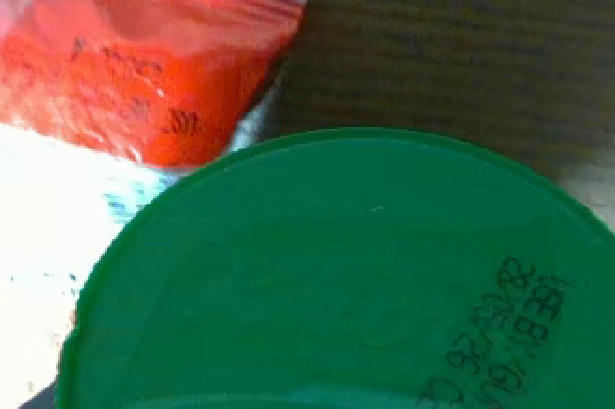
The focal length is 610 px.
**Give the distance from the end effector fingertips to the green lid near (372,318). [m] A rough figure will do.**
0.04 m from the fingertips.

